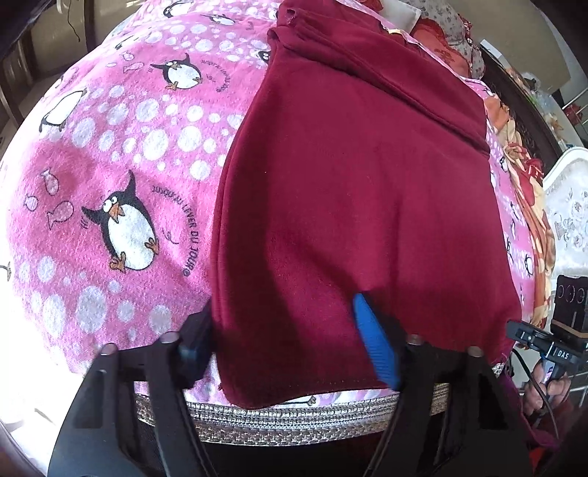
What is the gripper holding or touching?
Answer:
Dark red fabric
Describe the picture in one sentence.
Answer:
A wide-angle view shows black gripper fingers by a dark red piece of fabric laid over a pink cloth with penguins and white dots, while a hand holds a similar black device at the right edge.
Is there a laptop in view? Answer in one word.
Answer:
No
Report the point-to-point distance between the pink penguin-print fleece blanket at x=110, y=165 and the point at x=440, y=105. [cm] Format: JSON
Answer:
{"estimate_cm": 39.9}
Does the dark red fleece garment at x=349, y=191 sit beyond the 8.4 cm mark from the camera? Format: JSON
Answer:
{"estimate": true}
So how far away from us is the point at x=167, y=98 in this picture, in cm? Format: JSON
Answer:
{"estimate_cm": 12.7}
